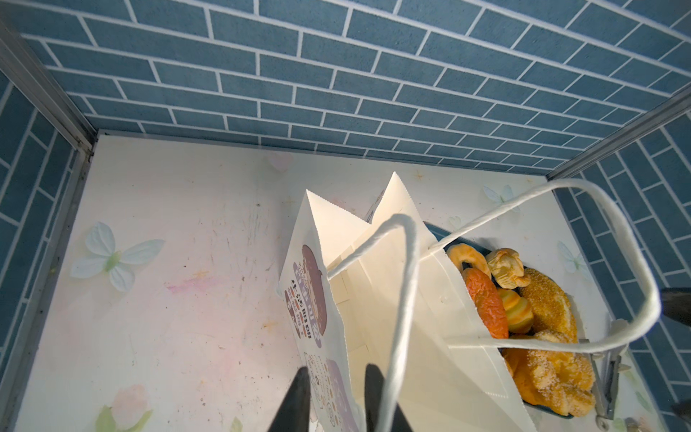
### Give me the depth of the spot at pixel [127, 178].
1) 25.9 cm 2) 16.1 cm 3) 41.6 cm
3

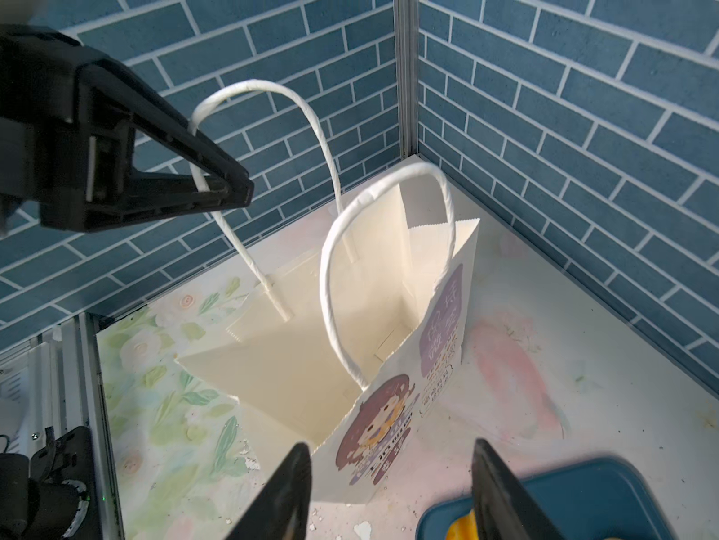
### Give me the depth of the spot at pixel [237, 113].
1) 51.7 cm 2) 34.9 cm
1

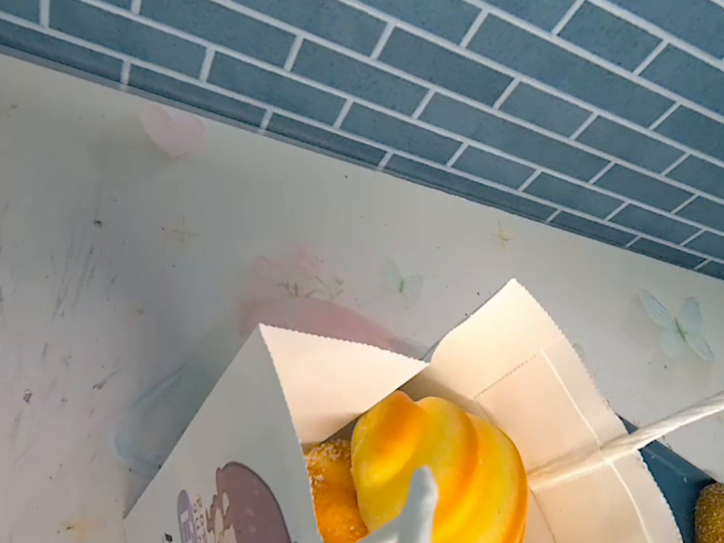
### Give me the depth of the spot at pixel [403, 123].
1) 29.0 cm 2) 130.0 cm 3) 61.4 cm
3

